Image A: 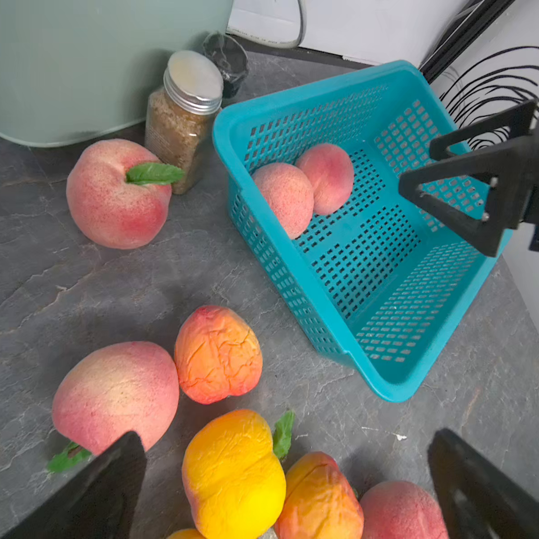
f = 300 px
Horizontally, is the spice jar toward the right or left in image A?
left
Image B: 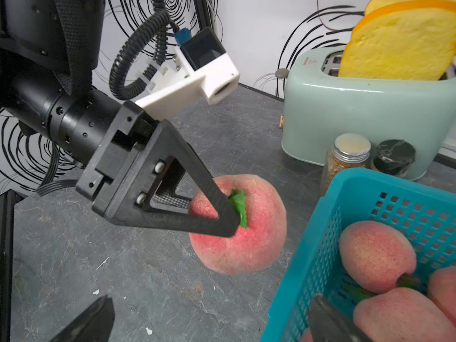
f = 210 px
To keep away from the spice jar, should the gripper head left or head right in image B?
left
